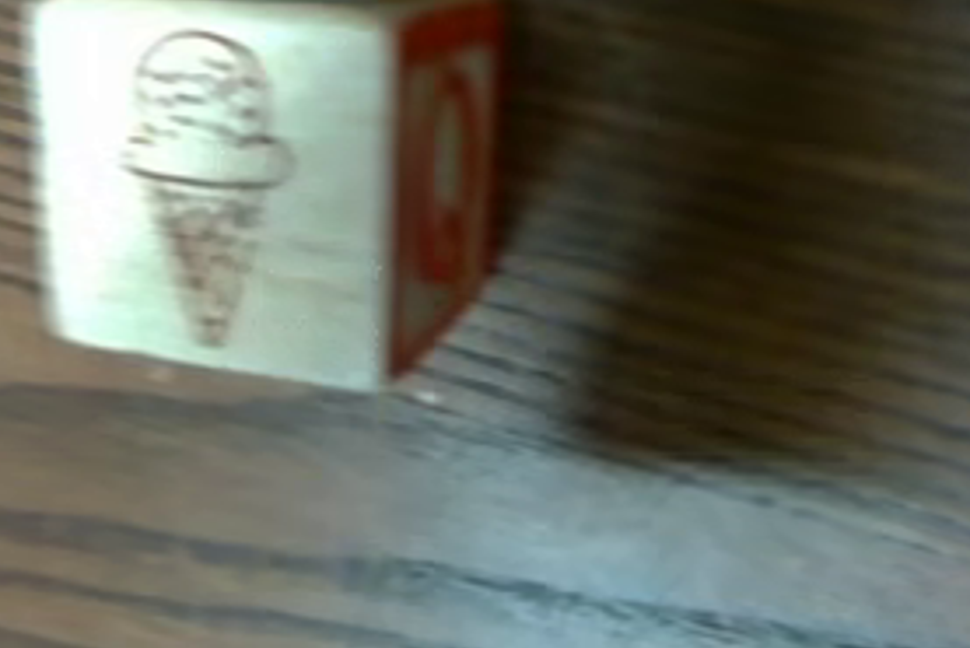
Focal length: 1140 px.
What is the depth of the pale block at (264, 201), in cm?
8.6
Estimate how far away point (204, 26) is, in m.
0.083
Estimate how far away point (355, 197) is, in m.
0.084
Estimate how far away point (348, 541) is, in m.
0.130
